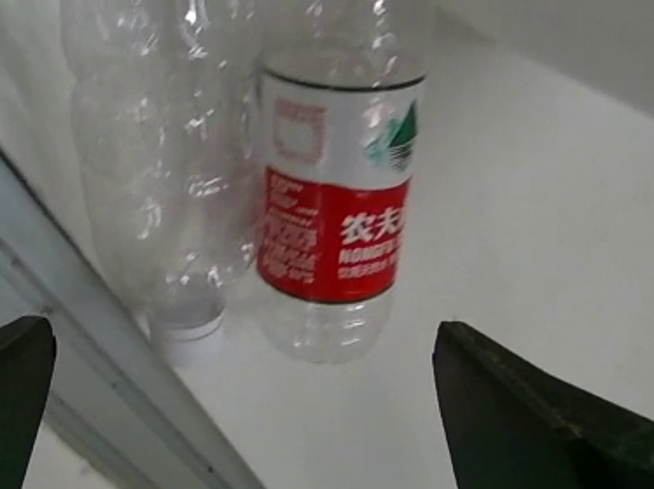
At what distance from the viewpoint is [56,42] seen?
228 millimetres

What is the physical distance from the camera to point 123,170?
0.264m

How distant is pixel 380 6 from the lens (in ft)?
0.810

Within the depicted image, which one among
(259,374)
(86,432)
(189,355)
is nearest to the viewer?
(189,355)

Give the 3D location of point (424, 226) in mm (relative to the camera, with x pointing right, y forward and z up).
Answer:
(53, 391, 10)

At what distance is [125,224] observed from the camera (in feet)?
0.902

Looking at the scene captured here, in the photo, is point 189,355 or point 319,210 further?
point 189,355

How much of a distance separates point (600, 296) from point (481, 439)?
1.585ft

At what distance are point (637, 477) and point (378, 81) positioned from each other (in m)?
0.192

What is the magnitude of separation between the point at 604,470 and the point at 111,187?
0.225 meters

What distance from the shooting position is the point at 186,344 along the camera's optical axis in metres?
0.276

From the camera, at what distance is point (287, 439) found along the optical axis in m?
0.404

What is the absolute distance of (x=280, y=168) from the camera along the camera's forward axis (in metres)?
0.261

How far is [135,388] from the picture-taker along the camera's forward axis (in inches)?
12.56

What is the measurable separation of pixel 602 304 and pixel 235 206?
379 millimetres

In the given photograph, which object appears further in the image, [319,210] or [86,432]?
[86,432]

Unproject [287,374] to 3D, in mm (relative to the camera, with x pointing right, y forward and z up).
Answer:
(-22, 378, -72)

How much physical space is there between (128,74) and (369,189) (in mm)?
99

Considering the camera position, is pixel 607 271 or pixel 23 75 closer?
pixel 23 75

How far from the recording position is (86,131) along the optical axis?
24.8 cm

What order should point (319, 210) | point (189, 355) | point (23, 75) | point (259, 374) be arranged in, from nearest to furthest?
point (23, 75) < point (319, 210) < point (189, 355) < point (259, 374)

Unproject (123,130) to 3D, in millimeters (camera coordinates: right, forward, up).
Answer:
(-78, 257, 44)

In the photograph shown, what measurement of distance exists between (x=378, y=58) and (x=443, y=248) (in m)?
0.187
